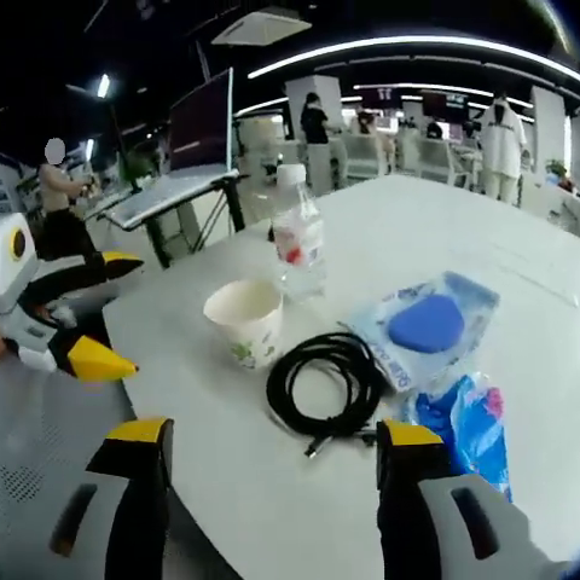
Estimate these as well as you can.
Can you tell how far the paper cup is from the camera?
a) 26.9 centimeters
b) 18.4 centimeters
a) 26.9 centimeters

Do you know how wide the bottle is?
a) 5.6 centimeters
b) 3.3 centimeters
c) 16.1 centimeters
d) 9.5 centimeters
a) 5.6 centimeters

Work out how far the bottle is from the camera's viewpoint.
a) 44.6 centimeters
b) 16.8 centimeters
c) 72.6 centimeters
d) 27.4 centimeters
d) 27.4 centimeters

